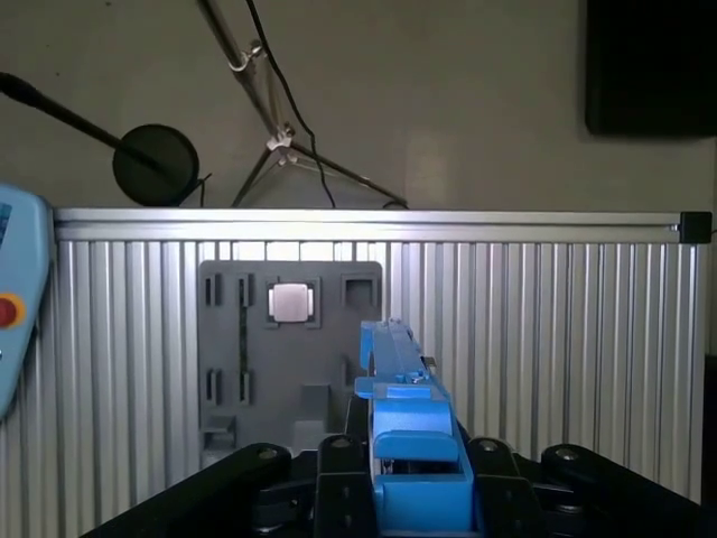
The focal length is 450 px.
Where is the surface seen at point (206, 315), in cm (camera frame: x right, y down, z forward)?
(-17.0, 4.5, 49.7)

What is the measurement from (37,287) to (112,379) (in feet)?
0.412

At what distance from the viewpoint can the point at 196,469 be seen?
0.506 meters

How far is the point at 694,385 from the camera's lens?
0.550 m

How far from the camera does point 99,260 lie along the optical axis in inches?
19.49

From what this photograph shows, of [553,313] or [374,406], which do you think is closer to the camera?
[374,406]

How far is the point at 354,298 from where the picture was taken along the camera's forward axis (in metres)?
0.510

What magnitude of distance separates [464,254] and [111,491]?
1.604 feet

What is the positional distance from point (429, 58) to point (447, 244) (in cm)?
103.6

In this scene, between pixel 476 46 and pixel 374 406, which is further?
pixel 476 46

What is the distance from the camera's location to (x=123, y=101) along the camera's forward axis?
1.268 meters

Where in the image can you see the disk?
(398,382)

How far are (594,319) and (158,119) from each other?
1245 millimetres

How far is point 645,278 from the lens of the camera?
1.788 feet

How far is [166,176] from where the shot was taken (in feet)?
4.011

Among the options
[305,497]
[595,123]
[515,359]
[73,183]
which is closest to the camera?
[305,497]

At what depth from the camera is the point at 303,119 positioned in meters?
1.314

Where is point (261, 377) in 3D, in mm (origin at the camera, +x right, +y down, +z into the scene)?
(-109, 116, 503)
